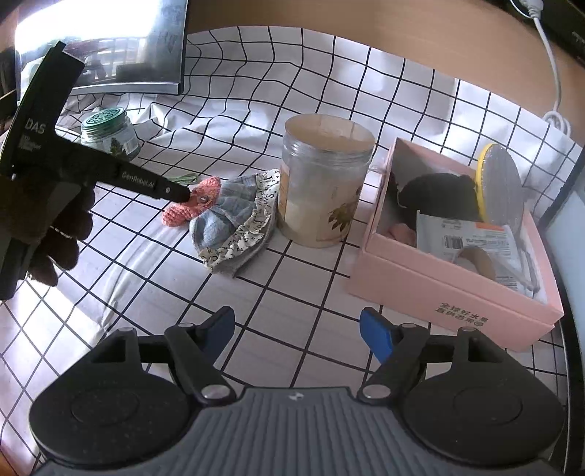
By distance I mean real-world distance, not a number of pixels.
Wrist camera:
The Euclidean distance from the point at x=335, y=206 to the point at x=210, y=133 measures 0.249 metres.
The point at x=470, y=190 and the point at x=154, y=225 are 0.323 metres apart.
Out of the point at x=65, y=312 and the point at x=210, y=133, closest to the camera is the point at x=65, y=312.
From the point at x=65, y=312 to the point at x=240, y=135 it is 0.306 metres.
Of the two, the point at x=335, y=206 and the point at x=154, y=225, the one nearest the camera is the point at x=335, y=206.
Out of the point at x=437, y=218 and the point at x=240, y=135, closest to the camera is the point at x=437, y=218.
